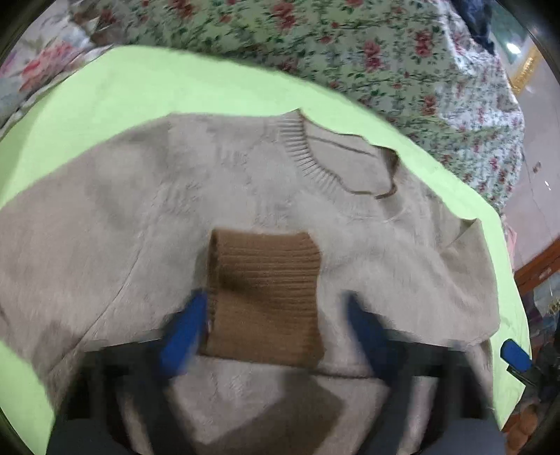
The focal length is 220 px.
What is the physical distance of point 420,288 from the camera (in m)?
0.17

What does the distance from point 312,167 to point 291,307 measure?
4.62 inches

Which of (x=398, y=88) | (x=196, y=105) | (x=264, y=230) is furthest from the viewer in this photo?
(x=398, y=88)

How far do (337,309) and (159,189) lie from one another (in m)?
0.14

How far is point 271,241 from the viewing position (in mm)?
122

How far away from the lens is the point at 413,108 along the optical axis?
0.28 metres

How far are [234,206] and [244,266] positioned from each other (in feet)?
0.14

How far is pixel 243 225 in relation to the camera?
0.431ft

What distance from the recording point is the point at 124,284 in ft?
0.30

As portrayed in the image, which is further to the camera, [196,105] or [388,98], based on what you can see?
[388,98]

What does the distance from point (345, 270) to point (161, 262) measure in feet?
0.38

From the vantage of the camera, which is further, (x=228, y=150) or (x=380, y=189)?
(x=380, y=189)

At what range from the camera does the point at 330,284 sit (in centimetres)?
13.6

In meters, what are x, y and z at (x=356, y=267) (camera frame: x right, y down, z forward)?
(0.058, 0.024, 0.149)

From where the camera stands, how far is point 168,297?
3.81 inches

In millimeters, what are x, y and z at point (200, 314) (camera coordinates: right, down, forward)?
(-35, 37, 92)

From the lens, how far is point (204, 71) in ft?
0.64

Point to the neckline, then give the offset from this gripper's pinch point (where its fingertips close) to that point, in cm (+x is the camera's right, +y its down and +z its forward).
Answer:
[305, 154], offset (2.5, -10.4, 4.7)
